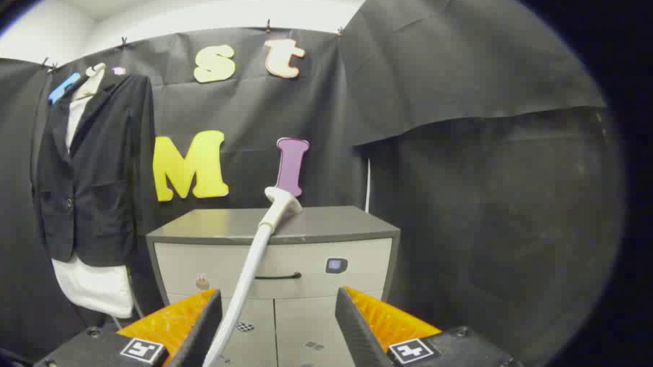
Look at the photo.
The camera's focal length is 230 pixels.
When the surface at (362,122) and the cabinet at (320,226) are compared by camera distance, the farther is the surface at (362,122).
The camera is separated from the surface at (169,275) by 14.5 in.
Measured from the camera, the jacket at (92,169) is 14.3 in away.
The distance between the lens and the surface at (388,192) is 32.6 in.
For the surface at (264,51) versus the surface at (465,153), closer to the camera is the surface at (465,153).
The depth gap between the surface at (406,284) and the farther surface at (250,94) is 9.7 in.
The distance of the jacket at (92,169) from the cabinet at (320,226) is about 23.8 in.
